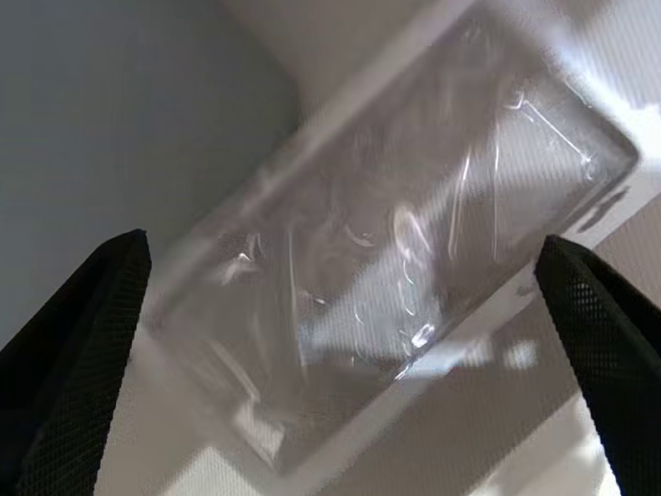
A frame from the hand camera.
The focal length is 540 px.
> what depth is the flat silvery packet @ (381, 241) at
The camera is 20.5 cm from the flat silvery packet @ (381, 241).
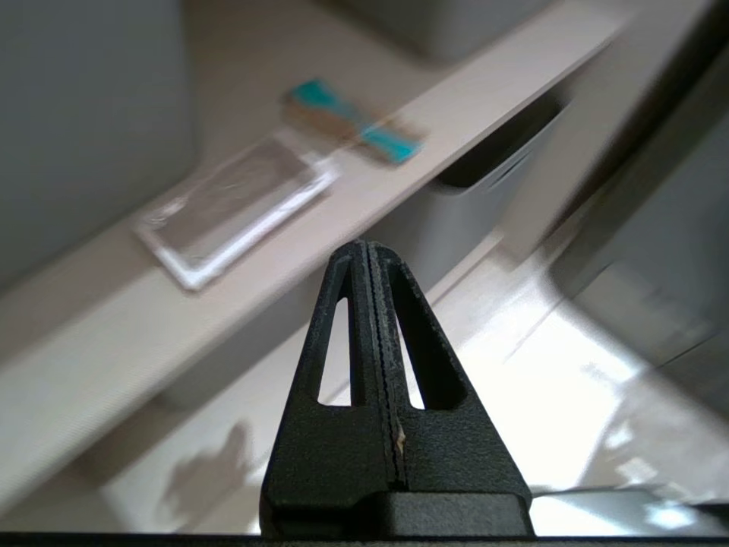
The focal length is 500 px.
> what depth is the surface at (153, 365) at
The camera is 32.5 cm from the surface at (153, 365).
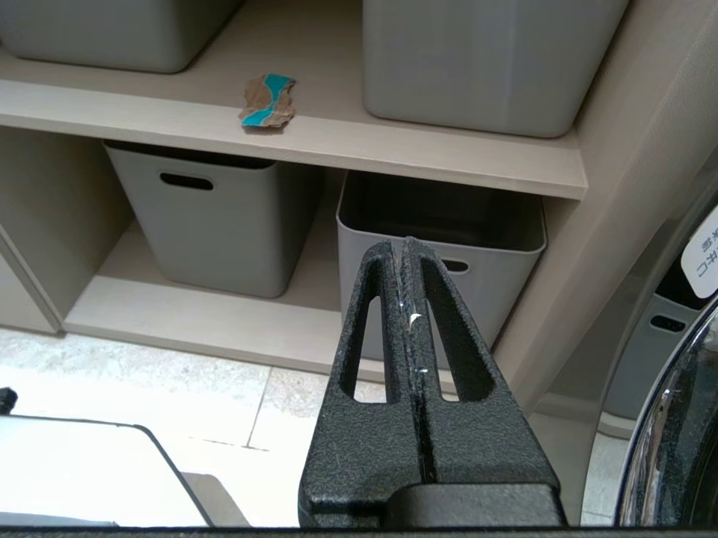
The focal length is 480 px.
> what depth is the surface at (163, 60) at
The camera is 57.6 cm from the surface at (163, 60).
